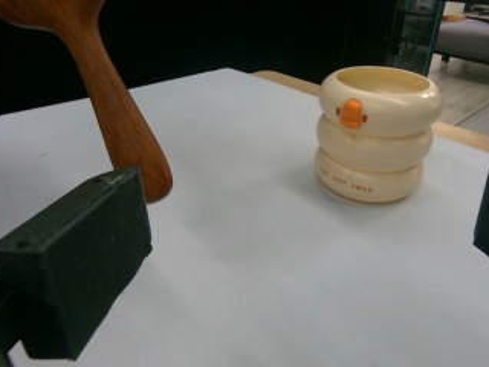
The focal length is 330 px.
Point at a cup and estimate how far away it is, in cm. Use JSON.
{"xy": [378, 130], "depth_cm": 25.6}
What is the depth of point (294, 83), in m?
0.657
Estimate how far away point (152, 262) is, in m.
0.239
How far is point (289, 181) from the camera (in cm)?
33.0
